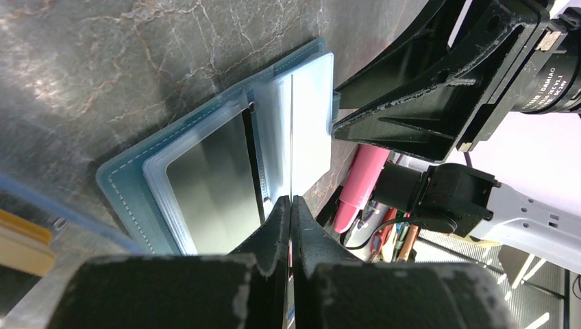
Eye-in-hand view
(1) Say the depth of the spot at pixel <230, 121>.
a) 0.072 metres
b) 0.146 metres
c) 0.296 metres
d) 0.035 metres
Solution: b
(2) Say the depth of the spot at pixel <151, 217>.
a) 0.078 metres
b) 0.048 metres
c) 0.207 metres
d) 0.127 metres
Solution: d
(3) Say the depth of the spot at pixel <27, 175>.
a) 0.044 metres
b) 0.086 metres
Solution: b
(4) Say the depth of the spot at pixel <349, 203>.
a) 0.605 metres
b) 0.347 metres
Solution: b
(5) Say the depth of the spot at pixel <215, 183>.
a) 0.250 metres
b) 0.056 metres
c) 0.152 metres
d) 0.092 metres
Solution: c
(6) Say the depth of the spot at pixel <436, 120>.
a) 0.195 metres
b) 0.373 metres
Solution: a
